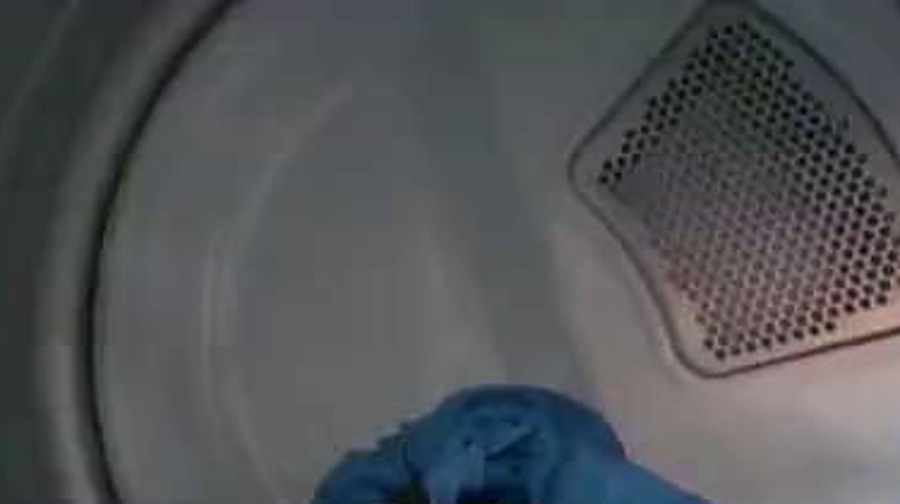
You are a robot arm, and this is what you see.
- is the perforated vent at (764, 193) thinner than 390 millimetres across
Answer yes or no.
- Yes
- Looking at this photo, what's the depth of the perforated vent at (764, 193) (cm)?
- 50 centimetres
